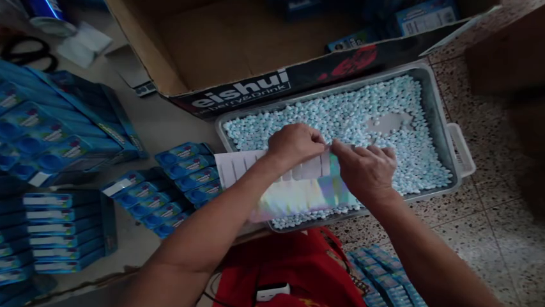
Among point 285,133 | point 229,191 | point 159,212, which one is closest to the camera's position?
point 229,191

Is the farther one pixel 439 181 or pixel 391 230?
pixel 439 181

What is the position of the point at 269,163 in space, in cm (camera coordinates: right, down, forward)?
(-0.4, 1.9, 28.8)

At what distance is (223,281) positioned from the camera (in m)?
0.46

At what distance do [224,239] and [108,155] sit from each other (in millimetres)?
268

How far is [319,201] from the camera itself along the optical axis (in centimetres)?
46.0

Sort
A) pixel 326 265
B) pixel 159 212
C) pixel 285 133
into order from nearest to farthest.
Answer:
pixel 285 133, pixel 159 212, pixel 326 265

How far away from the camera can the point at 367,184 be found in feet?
0.99

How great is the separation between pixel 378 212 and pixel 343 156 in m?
0.13

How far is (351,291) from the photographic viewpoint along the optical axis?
14.96 inches

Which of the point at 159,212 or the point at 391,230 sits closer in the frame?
the point at 391,230

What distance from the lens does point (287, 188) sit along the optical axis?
46.6 cm

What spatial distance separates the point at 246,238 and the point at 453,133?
1139 millimetres

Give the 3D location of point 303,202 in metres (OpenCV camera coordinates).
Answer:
(0.073, 0.155, 0.465)

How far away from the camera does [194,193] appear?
0.41 metres

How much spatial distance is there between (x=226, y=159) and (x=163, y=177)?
0.693ft

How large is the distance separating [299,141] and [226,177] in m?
0.14

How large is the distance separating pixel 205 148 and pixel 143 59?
0.20m

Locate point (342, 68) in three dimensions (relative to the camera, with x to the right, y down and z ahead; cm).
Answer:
(12.3, -19.0, 38.5)

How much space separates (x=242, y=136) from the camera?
0.49 metres

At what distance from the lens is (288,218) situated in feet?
1.53

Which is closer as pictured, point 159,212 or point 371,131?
point 159,212

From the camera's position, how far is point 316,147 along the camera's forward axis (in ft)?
0.99
